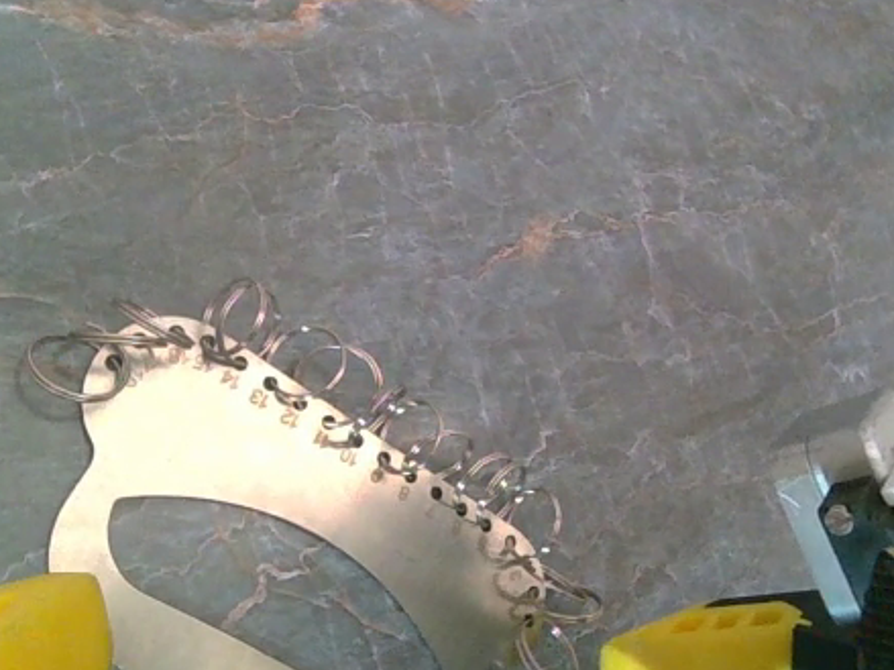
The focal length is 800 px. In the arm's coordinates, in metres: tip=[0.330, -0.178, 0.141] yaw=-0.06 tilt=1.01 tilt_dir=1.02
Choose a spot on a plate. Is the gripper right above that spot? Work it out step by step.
Plate: at (300, 518)
Where the gripper would land: (162, 611)
Error right in the image ≈ 0.033 m
Error up in the image ≈ 0.024 m
Image right, in the arm's axes = (cos(yaw), sin(yaw)) = (cos(-0.06), sin(-0.06)) = (0.998, -0.060)
Image up, in the arm's axes = (-sin(yaw), cos(yaw)) = (0.060, 0.998)
Move = error right × image right + error up × image up = 0.033 × (0.998, -0.060) + 0.024 × (0.060, 0.998) = (0.034, 0.022) m
Goal = tip + move = (0.330, -0.178) + (0.034, 0.022) = (0.364, -0.156) m
Distance to move = √(0.034² + 0.022²) = 0.040 m
Lined up (within 0.02 m)? 0.040 ≥ 0.02, so no
